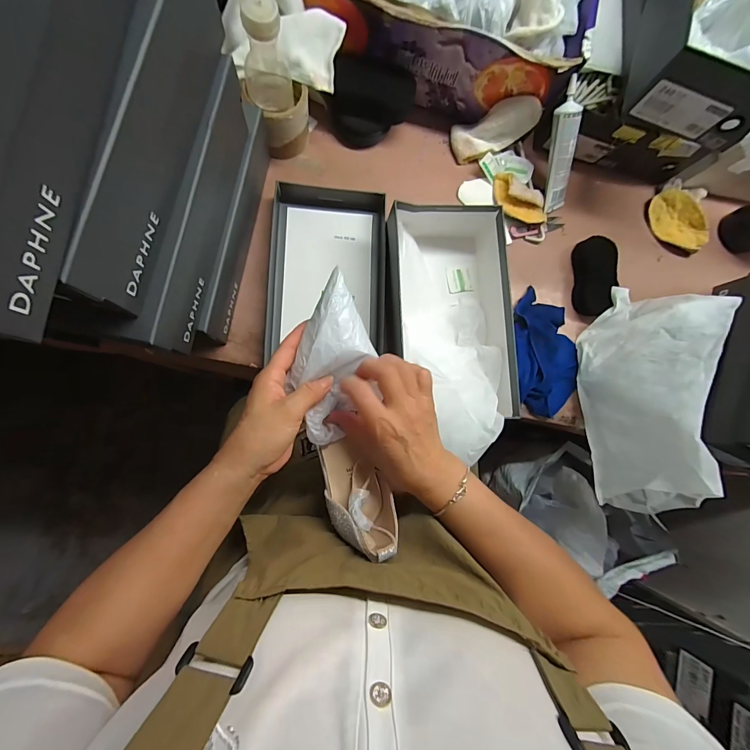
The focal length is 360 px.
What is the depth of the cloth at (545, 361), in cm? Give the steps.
Opposite edges: (532, 287), (543, 418)
Real span ~ 20.7 cm
Apparent span = sqrt((543 - 532)**2 + (418 - 287)**2) = 131 px
Depth = focal length * real span / apparent span = 360 * 20.7 / 131 = 56.9 cm
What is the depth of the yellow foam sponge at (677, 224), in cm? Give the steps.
Opposite edges: (678, 188), (678, 250)
Real span ~ 10.8 cm
Apparent span = 250 - 188 = 62 px
Depth = focal length * real span / apparent span = 360 * 10.8 / 62 = 62.7 cm
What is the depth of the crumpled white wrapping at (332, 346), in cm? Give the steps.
Opposite edges: (338, 267), (316, 446)
Real span ~ 17.5 cm
Apparent span = sqrt((338 - 316)**2 + (446 - 267)**2) = 180 px
Depth = focal length * real span / apparent span = 360 * 17.5 / 180 = 35.0 cm
